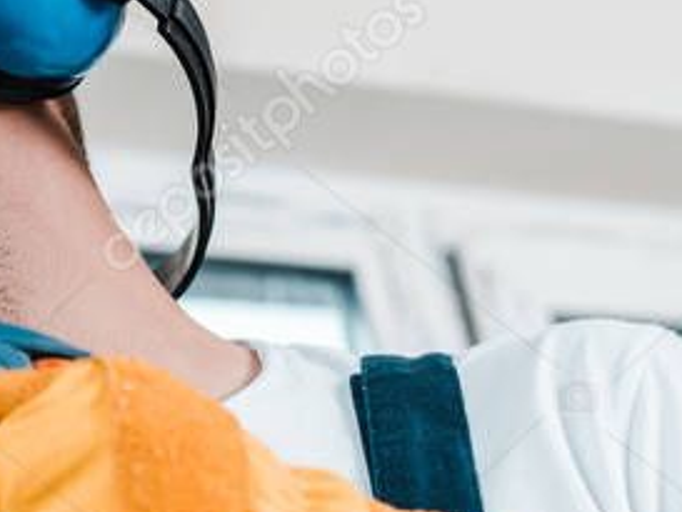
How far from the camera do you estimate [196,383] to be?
3.98 feet

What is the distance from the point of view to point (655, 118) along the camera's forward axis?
2120mm

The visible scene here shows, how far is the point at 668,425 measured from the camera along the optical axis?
1155 millimetres

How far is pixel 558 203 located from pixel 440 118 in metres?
0.23

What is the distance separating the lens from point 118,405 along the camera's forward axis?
65 centimetres

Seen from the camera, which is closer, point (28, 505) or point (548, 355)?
point (28, 505)

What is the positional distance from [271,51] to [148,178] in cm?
16

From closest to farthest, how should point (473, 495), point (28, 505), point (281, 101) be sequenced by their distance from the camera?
point (28, 505), point (473, 495), point (281, 101)

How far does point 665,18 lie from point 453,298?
1.37 ft

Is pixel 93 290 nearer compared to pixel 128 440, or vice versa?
pixel 128 440

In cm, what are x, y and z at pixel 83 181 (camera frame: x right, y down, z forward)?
(-16, -5, 131)

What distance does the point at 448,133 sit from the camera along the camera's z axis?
2063mm

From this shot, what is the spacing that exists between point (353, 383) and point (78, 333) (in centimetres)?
16

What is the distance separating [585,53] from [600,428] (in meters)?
1.04

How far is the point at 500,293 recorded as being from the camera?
6.64ft

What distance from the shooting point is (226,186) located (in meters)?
1.97

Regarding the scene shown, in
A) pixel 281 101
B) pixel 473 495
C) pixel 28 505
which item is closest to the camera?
pixel 28 505

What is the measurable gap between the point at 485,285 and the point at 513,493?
93cm

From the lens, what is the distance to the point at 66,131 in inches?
52.4

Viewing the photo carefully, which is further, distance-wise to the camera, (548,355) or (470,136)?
(470,136)

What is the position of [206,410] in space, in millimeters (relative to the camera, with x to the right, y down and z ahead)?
(-43, 50, 673)

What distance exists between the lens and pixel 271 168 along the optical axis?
200cm

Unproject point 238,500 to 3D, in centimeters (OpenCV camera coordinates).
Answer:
(-3, 8, 65)
